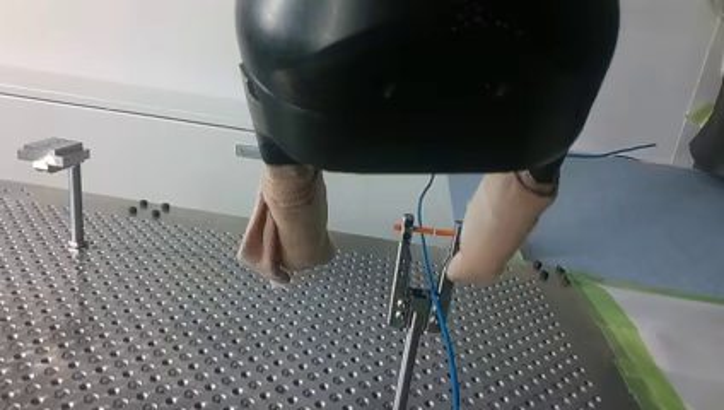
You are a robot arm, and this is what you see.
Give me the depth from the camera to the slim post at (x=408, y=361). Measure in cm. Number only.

29.6

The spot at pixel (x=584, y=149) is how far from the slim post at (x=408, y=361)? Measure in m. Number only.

1.152

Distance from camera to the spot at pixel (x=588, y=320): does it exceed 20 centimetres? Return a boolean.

true

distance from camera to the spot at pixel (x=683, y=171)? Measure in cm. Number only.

118.3

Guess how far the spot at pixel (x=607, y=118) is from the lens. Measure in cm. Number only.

126.5

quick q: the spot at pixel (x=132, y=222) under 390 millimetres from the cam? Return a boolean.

false

